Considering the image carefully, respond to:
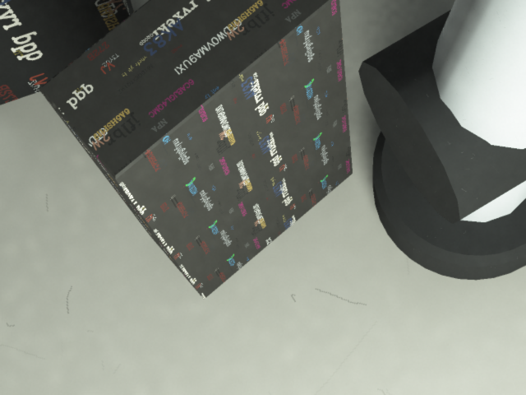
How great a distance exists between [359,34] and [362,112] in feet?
0.138

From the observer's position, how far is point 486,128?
378 millimetres

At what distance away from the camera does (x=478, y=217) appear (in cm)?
49.3

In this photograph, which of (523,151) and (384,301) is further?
(384,301)

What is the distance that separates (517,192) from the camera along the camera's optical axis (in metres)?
0.469

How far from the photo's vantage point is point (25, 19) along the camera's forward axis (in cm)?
50.8

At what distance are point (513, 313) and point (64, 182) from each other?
0.229 m

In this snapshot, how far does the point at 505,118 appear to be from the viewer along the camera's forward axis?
14.08 inches

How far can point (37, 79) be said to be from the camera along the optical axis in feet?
1.852

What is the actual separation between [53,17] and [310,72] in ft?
0.535

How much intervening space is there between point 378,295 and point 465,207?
5.18 inches

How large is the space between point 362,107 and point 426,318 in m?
0.110

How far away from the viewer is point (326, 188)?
536 millimetres

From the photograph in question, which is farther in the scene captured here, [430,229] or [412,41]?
[430,229]

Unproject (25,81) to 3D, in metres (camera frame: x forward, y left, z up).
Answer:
(0.563, 0.120, 0.058)

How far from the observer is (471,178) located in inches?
15.60

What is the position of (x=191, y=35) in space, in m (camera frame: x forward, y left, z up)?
(0.369, 0.024, 0.053)

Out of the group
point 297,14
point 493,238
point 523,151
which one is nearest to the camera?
point 297,14

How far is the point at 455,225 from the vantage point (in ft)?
1.640

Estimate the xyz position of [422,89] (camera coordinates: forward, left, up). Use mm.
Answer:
(392, -56, 38)

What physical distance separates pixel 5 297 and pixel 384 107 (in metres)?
0.227

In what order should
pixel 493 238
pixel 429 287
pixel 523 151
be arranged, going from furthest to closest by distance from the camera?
pixel 429 287 > pixel 493 238 > pixel 523 151

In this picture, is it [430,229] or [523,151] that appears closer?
[523,151]
